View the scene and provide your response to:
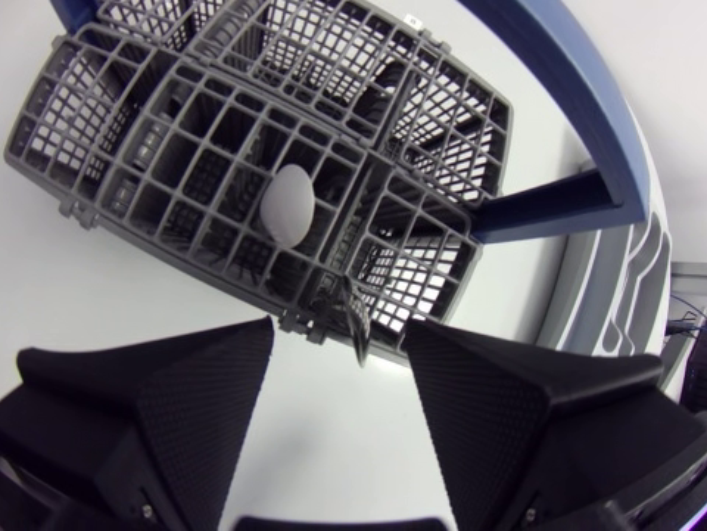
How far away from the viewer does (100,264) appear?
19.5 centimetres

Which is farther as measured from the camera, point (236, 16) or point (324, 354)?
point (324, 354)

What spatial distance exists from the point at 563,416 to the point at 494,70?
1.212ft

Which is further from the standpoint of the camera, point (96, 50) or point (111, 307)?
point (111, 307)

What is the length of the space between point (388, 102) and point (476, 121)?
0.054 metres

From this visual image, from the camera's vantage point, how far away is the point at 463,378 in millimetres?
71

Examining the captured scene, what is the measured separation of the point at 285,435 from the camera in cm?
24.6

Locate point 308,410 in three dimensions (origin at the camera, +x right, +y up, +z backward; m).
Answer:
(-0.035, -0.118, -0.251)

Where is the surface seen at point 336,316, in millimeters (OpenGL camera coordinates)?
(-6, -20, -127)

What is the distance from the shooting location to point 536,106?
0.320 meters

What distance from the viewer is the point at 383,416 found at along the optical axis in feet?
0.896

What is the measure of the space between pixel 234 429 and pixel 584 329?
40.2 centimetres

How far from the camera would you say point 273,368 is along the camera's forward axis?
241mm

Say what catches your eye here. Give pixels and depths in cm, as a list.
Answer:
- spoon (290, 205): 10.2 cm
- blue handle (575, 207): 8.6 cm

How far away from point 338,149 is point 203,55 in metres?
0.070

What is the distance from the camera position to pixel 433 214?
14.6 centimetres

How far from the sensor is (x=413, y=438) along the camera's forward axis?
0.285 meters

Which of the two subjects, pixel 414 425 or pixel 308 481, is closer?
pixel 308 481
